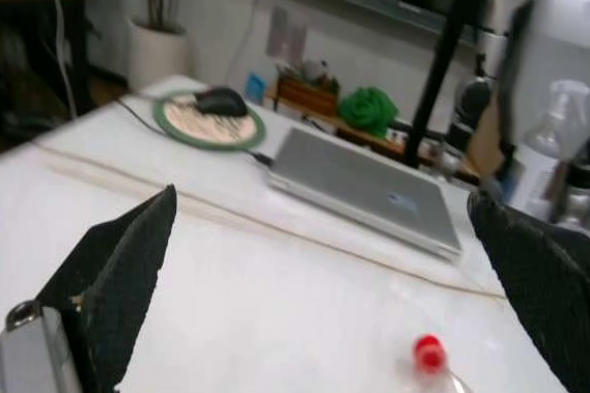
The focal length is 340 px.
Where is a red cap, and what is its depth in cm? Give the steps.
Pixel: (427, 353)
Endpoints: (414, 357), (445, 351)
Apparent size = √((445 - 414)² + (357 - 351)²) = 32 px
True size ≈ 2.9 cm
Depth = focal length × true size / apparent size = 340 × 2.9 / 32 = 30.8 cm
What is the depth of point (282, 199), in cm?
51.4
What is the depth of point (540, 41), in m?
0.676
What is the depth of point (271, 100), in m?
2.035
